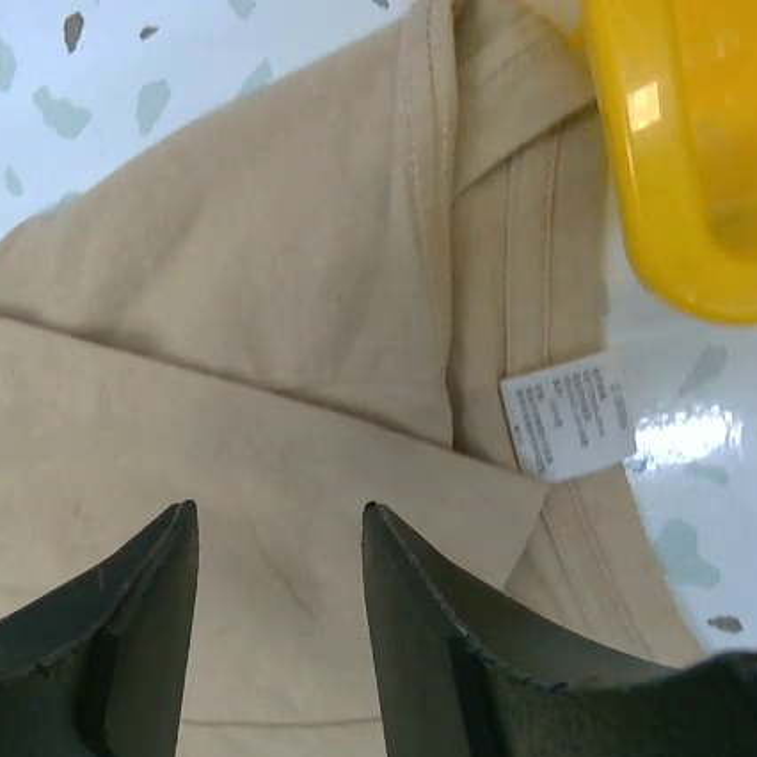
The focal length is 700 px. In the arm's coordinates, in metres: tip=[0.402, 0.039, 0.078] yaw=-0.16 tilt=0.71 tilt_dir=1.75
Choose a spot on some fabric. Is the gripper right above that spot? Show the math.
Fabric: pixel (263, 329)
Going straight down, the gripper lands at: (332, 461)
Error right in the image ≈ -0.020 m
Error up in the image ≈ 0.036 m
Image right, in the arm's axes = (cos(yaw), sin(yaw)) = (cos(-0.16), sin(-0.16)) = (0.987, -0.159)
Image up, in the arm's axes = (-sin(yaw), cos(yaw)) = (0.159, 0.987)
Move = error right × image right + error up × image up = -0.020 × (0.987, -0.159) + 0.036 × (0.159, 0.987) = (-0.014, 0.039) m
New position = tip + move = (0.402, 0.039) + (-0.014, 0.039) = (0.388, 0.078) m
Length of the move = √((-0.014)² + 0.039²) = 0.041 m
Lined up (within 0.02 m)? 0.041 ≥ 0.02, so no
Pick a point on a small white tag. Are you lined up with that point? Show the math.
Small white tag: pixel (567, 416)
Going straight down, the gripper lands at: (332, 461)
Error right in the image ≈ 0.062 m
Error up in the image ≈ 0.015 m
Image right, in the arm's axes = (cos(yaw), sin(yaw)) = (cos(-0.16), sin(-0.16)) = (0.987, -0.159)
Image up, in the arm's axes = (-sin(yaw), cos(yaw)) = (0.159, 0.987)
Move = error right × image right + error up × image up = 0.062 × (0.987, -0.159) + 0.015 × (0.159, 0.987) = (0.064, 0.005) m
New position = tip + move = (0.402, 0.039) + (0.064, 0.005) = (0.466, 0.044) m
Length of the move = √(0.064² + 0.005²) = 0.064 m
Lined up (within 0.02 m)? 0.064 ≥ 0.02, so no
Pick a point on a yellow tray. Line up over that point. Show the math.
Yellow tray: pixel (718, 89)
Going straight down, the gripper lands at: (332, 461)
Error right in the image ≈ 0.089 m
Error up in the image ≈ 0.093 m
Image right, in the arm's axes = (cos(yaw), sin(yaw)) = (cos(-0.16), sin(-0.16)) = (0.987, -0.159)
Image up, in the arm's axes = (-sin(yaw), cos(yaw)) = (0.159, 0.987)
Move = error right × image right + error up × image up = 0.089 × (0.987, -0.159) + 0.093 × (0.159, 0.987) = (0.103, 0.078) m
New position = tip + move = (0.402, 0.039) + (0.103, 0.078) = (0.505, 0.117) m
Length of the move = √(0.103² + 0.078²) = 0.129 m
Lined up to begin with (within 0.02 m)? 0.129 ≥ 0.02, so no
